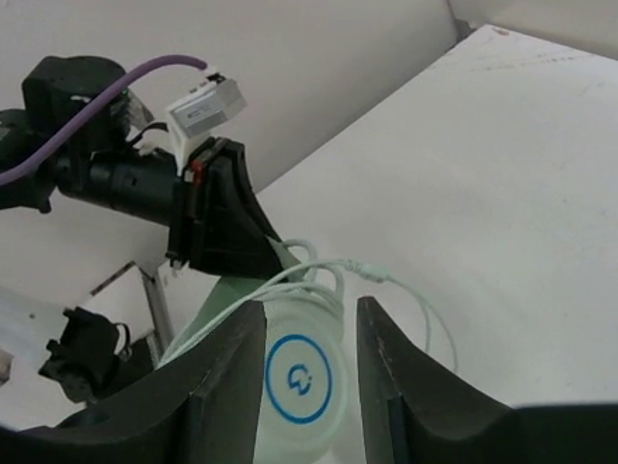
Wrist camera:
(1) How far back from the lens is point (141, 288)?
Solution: around 910 millimetres
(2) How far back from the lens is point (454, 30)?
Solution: around 1044 millimetres
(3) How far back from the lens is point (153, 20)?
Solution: around 832 millimetres
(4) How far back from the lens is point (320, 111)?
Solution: around 1010 millimetres
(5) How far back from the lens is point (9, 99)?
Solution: around 801 millimetres
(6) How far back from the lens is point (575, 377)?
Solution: around 459 millimetres
